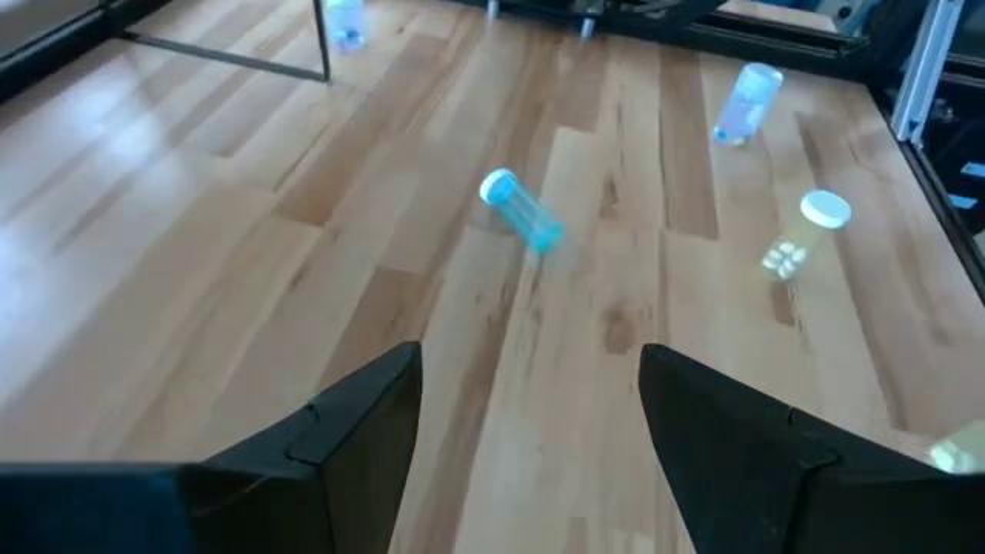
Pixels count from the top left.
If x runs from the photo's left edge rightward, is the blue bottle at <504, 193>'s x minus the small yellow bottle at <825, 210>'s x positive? no
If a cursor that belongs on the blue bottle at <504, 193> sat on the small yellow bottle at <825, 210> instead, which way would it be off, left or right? right
